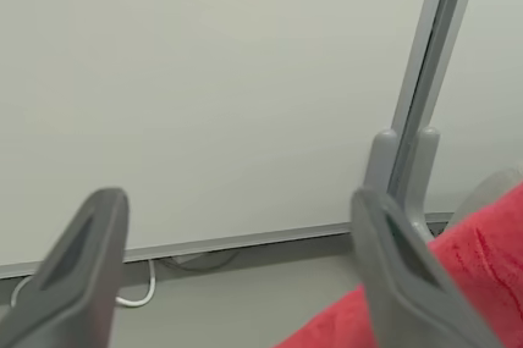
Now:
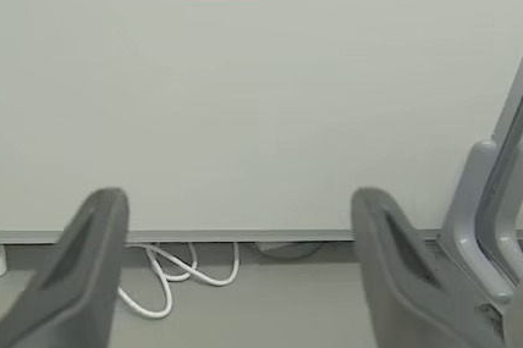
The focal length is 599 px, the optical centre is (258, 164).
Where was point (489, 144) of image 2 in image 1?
[389, 134]
